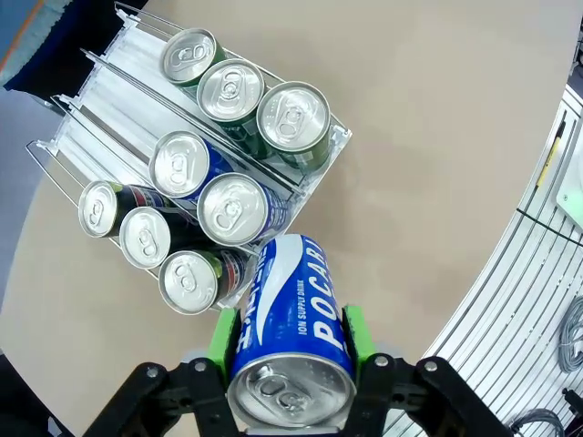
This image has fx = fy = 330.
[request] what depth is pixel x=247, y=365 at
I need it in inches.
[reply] 4.3
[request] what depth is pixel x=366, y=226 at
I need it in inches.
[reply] 14.1
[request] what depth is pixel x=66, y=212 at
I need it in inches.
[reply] 16.0
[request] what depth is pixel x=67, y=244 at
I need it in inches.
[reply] 16.0
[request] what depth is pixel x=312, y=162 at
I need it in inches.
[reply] 10.9
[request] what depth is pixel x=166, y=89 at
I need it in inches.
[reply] 14.9
